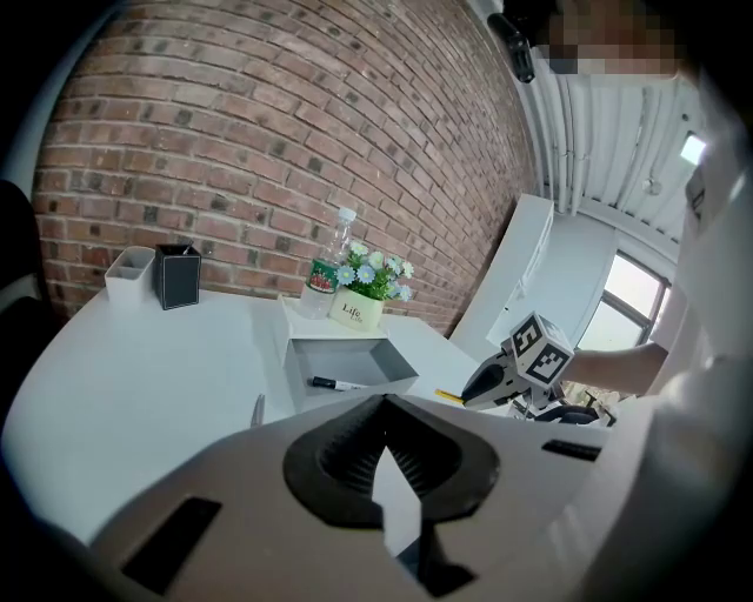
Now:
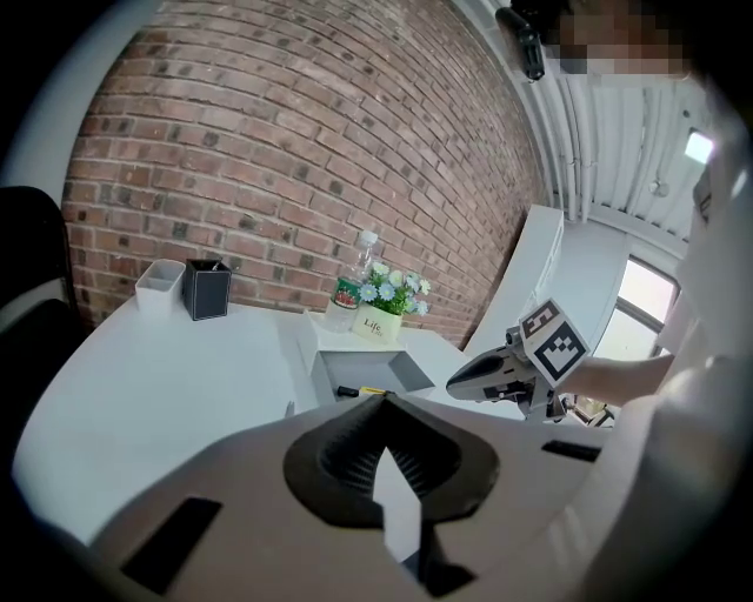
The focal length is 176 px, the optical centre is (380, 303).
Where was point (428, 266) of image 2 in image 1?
[414, 251]
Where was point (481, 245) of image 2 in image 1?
[469, 231]
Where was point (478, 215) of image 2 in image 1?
[466, 201]
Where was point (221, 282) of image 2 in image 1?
[191, 268]
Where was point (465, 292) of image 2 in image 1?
[451, 279]
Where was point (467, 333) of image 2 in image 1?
[453, 321]
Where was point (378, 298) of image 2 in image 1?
[356, 281]
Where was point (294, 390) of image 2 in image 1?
[266, 383]
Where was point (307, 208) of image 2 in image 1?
[284, 187]
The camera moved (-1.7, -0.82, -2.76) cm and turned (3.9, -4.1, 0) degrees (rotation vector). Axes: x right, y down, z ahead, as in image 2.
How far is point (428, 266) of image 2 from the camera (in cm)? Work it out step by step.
In image 1: (414, 251)
Lens distortion: small
Without the rotation = (414, 251) rotated by (-3.9, 4.1, 0) degrees = (427, 263)
Shift in y = 263 - 266 = -3 px, too small to triangulate
Depth by eye ~ 79.8 cm
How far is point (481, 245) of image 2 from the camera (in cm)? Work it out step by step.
In image 1: (469, 231)
Lens distortion: too large to triangulate
Depth by eye ~ 96.7 cm
